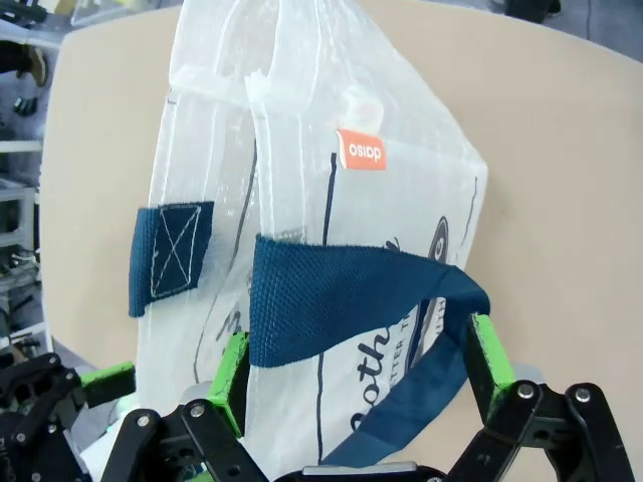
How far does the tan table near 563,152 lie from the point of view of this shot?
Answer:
Maybe 30.6 centimetres.
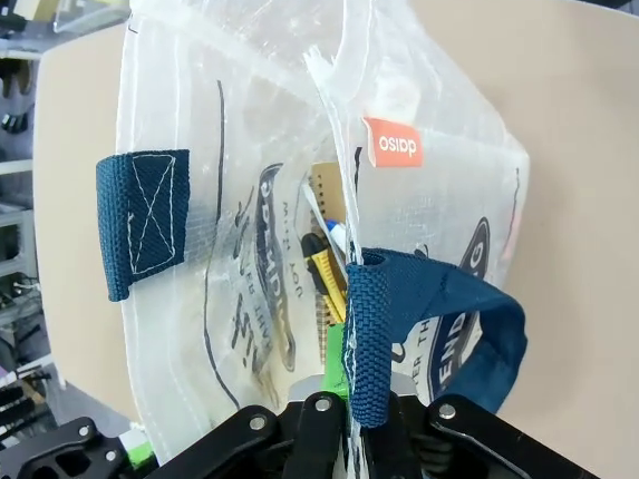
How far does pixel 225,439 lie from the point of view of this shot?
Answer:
Maybe 8.7 centimetres.
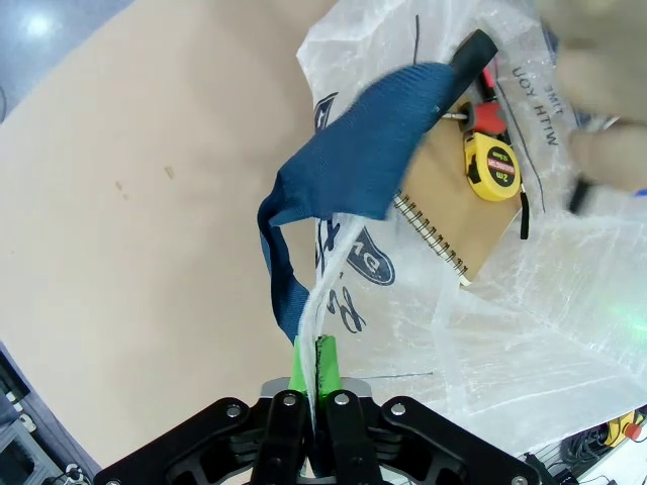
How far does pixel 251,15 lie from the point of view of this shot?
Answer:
Maybe 30.2 centimetres.
